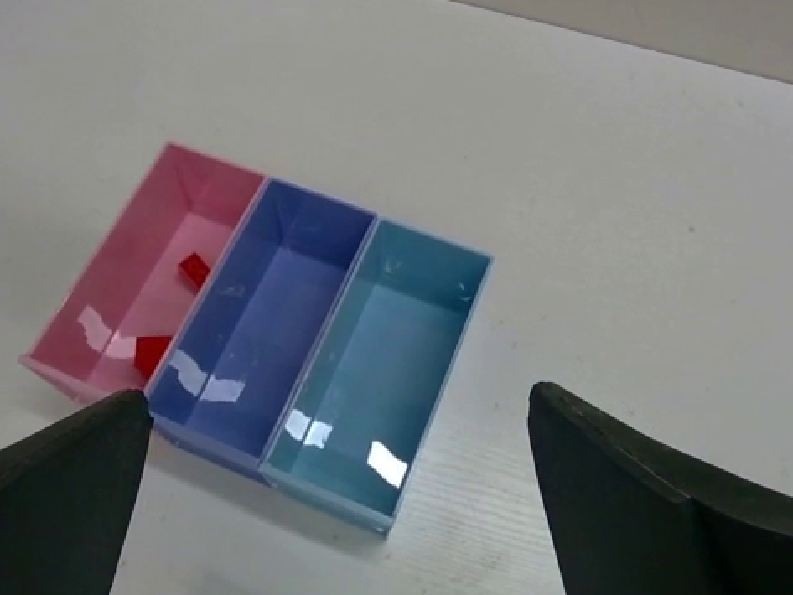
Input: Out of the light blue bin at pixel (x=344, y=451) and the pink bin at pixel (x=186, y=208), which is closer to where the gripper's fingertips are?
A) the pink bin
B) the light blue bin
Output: B
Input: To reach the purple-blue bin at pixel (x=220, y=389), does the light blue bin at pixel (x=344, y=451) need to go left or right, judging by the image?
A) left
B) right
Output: A
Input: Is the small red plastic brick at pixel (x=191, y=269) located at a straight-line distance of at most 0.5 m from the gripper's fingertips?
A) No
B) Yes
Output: B
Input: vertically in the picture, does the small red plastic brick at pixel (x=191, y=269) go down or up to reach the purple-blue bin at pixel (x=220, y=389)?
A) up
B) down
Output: B
